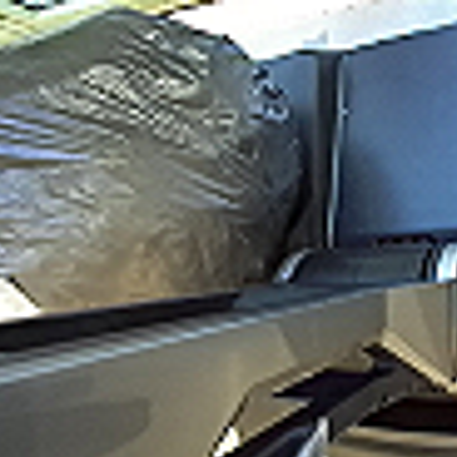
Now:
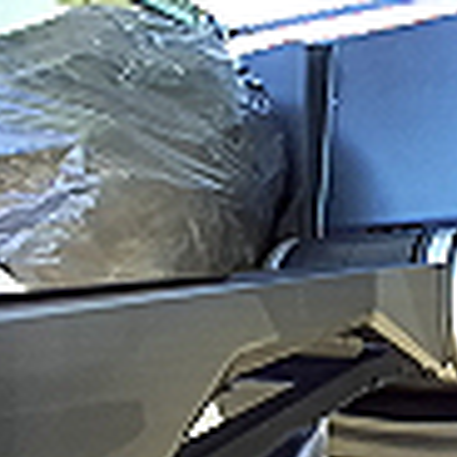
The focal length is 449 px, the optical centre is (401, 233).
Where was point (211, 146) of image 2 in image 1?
[221, 162]
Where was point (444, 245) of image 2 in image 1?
[454, 260]
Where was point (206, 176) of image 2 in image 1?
[217, 195]
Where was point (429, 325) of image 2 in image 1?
[439, 342]
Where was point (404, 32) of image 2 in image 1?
[414, 41]
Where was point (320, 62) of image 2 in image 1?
[330, 72]
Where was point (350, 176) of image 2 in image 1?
[360, 185]
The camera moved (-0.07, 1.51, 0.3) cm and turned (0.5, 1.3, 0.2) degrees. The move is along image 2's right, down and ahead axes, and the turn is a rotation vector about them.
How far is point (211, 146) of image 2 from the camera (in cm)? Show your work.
Match in image 1: (221, 162)
Lens distortion: small
With the camera's turn undone = (221, 162) rotated by (-0.5, -1.3, -0.2) degrees = (209, 166)
Parallax in y = 166 − 146 = 20 px
Pixels from centre = 166 − 233 = -67 px
Depth = (focal length × move down − pixels from centre × move ahead) ÷ parallax = (449 × 1.51 − (-67) × 0.3) ÷ 20 = (677.99 − (-20.1)) ÷ 20 = 698.09 ÷ 20 = 34.9 cm
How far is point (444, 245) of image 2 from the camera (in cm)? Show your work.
Match in image 1: (454, 260)
Lens distortion: small
With the camera's turn undone = (454, 260) rotated by (-0.5, -1.3, -0.2) degrees = (444, 264)
Parallax in y = 264 − 245 = 19 px
Pixels from centre = 264 − 233 = 31 px
Depth = (focal length × move down − pixels from centre × move ahead) ÷ parallax = (449 × 1.51 − 31 × 0.3) ÷ 19 = (677.99 − 9.3) ÷ 19 = 668.69 ÷ 19 = 35.2 cm
